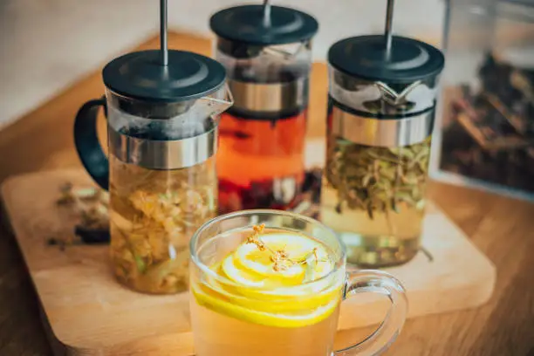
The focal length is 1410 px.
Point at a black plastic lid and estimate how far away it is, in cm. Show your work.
Pixel: (163, 78)
Edges: (102, 75), (225, 76)
Size in pixels = √((225 - 102)² + (76 - 75)²) = 123 px
Real size ≈ 8.0 cm
Distance = focal length · real size / size in pixels = 1410 · 8.0 / 123 = 91.7 cm
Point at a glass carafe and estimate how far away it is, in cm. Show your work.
Pixel: (155, 162)
Edges: (148, 291), (157, 52)
Size in pixels = √((157 - 148)² + (291 - 52)²) = 239 px
Real size ≈ 15.9 cm
Distance = focal length · real size / size in pixels = 1410 · 15.9 / 239 = 93.8 cm
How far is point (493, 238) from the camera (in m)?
1.082
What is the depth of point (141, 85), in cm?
90.0
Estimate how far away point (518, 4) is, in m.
1.096
